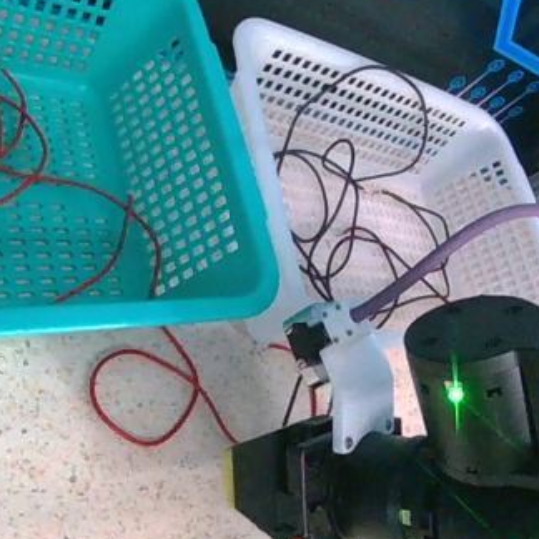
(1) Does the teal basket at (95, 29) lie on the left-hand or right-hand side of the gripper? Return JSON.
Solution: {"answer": "left"}
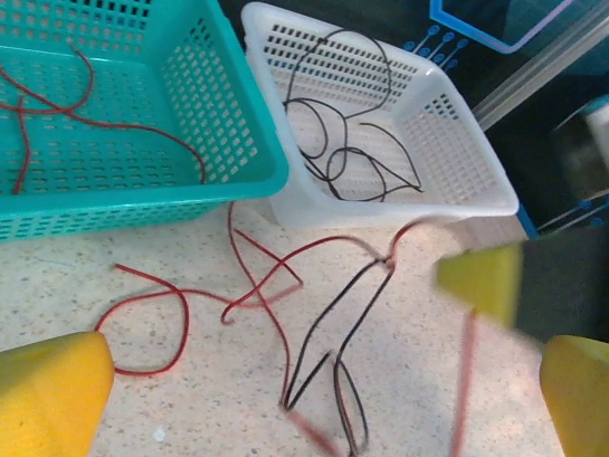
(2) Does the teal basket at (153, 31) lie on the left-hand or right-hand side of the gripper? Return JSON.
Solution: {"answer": "left"}
